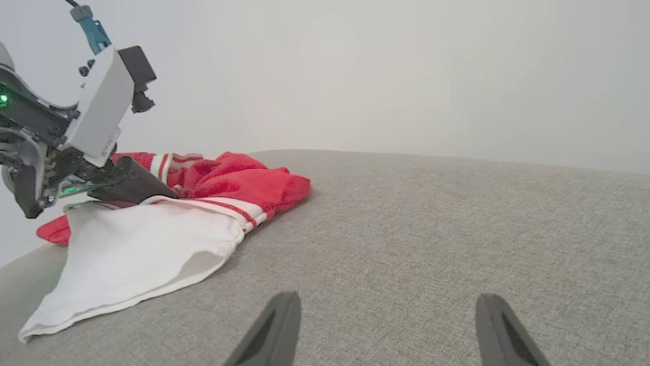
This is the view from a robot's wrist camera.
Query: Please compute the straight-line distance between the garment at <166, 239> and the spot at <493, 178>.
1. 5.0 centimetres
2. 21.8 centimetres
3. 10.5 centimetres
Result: 2. 21.8 centimetres
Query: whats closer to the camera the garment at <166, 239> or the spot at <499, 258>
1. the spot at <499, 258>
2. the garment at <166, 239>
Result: 1. the spot at <499, 258>
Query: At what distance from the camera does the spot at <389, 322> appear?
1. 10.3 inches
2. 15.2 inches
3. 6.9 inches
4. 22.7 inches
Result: 3. 6.9 inches
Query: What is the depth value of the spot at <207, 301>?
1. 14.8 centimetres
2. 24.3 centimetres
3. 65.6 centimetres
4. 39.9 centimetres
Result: 2. 24.3 centimetres
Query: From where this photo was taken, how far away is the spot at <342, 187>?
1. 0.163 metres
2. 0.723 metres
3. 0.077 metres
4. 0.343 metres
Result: 4. 0.343 metres
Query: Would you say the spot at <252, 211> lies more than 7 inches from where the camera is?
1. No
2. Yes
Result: 2. Yes
